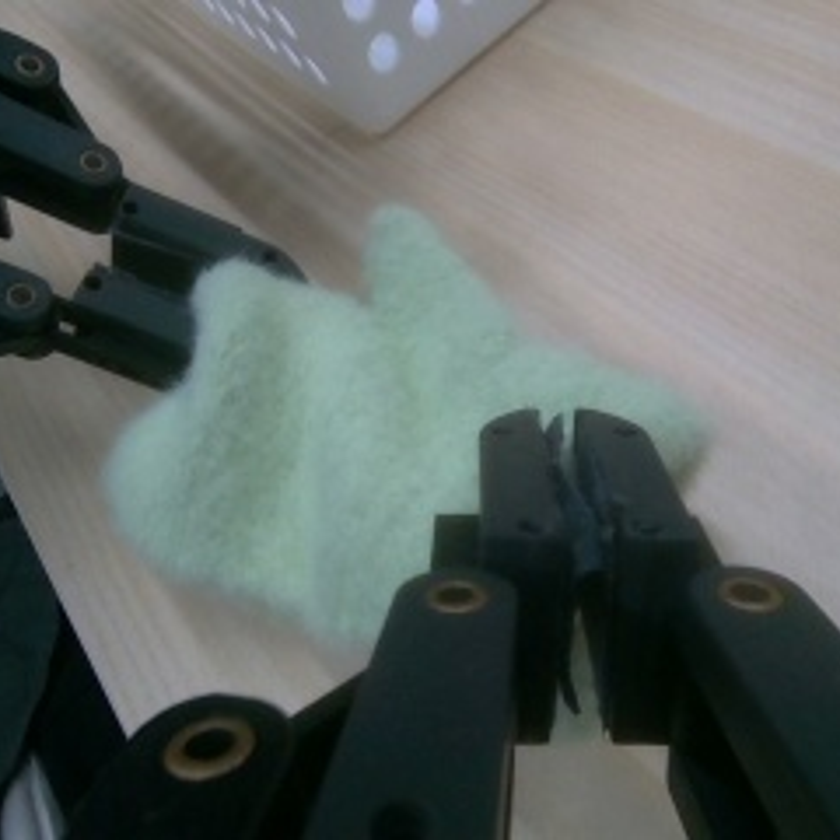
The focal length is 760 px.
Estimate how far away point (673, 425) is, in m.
0.111
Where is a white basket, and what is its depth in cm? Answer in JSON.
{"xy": [369, 50], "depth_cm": 19.6}
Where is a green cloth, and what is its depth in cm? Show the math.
Position in the image: (288, 470)
Opposite edges: (280, 611), (497, 301)
Size in the image = √((497 − 280)² + (611 − 301)²) = 378 px
Physical size ≈ 6.4 cm
Distance from the camera = focal length × physical size ÷ size in the image = 760 × 6.4 ÷ 378 = 12.9 cm
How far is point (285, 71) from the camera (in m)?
0.240
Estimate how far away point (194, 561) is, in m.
0.118
